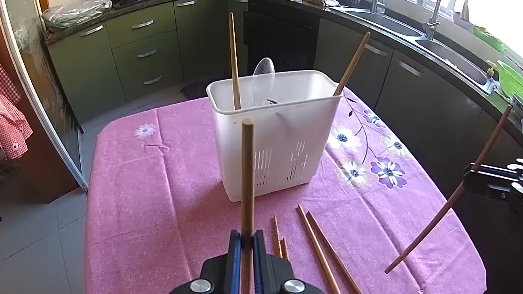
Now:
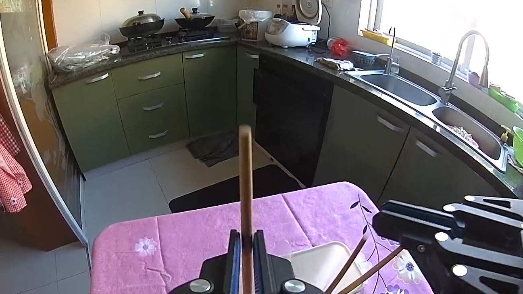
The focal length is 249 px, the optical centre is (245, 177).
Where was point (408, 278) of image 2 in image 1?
[398, 154]
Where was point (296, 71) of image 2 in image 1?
[283, 9]
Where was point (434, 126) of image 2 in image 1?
[418, 50]
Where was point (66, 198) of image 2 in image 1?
[66, 144]
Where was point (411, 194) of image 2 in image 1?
[400, 115]
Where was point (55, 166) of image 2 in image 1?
[54, 115]
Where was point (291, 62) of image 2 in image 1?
[278, 1]
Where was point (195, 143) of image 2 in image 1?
[189, 88]
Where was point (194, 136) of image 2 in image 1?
[187, 80]
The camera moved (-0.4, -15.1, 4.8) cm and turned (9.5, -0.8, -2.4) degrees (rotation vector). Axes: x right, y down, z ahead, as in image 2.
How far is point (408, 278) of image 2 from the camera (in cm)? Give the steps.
Same point in image 1: (398, 154)
Lens distortion: too large to triangulate
Depth: about 36.1 cm
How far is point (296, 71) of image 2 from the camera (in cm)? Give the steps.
Same point in image 1: (283, 9)
Lens distortion: too large to triangulate
Depth: about 116.8 cm
